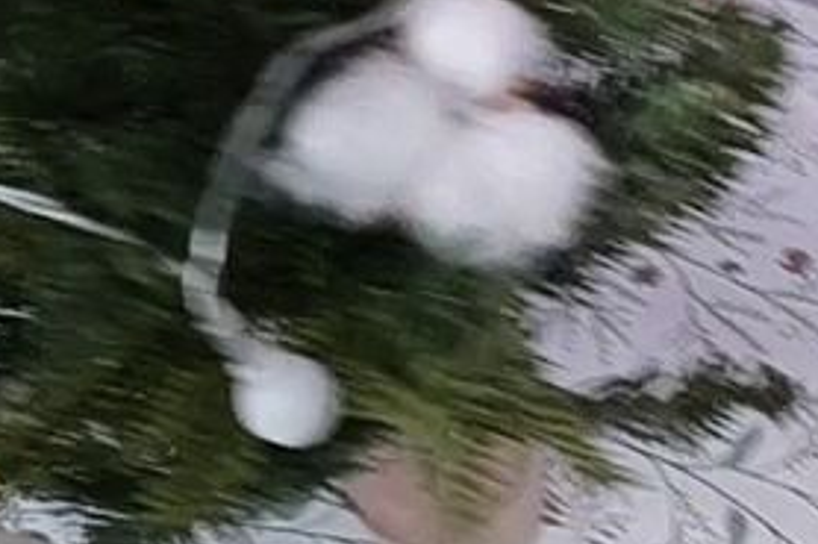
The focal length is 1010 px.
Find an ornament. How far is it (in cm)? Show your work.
Position in the image: (366, 130)
Edge pixels: (306, 99), (418, 175)
Size in pixels = sqrt((418 - 306)**2 + (175 - 99)**2) = 135 px
Real size ~ 2.4 cm
Distance = focal length * real size / size in pixels = 1010 * 2.4 / 135 = 18.0 cm
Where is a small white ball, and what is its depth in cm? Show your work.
Position in the image: (478, 42)
Edge pixels: (405, 1), (530, 73)
Size in pixels = sqrt((530 - 405)**2 + (73 - 1)**2) = 144 px
Real size ~ 2.7 cm
Distance = focal length * real size / size in pixels = 1010 * 2.7 / 144 = 18.9 cm
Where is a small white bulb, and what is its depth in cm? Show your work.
Position in the image: (289, 401)
Edge pixels: (235, 380), (339, 420)
Size in pixels = sqrt((339 - 235)**2 + (420 - 380)**2) = 111 px
Real size ~ 1.8 cm
Distance = focal length * real size / size in pixels = 1010 * 1.8 / 111 = 16.4 cm
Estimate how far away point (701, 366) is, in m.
0.426
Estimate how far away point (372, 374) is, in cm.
16.9
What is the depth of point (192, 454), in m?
0.177
